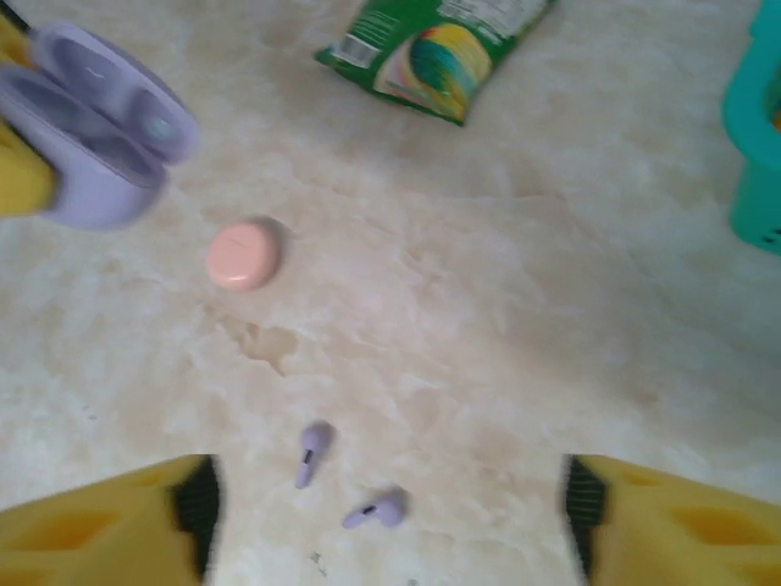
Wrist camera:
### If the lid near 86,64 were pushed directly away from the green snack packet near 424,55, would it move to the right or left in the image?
Left

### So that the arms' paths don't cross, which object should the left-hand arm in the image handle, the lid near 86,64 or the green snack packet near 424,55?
The lid

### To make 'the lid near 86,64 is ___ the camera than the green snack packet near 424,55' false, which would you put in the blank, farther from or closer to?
Farther from

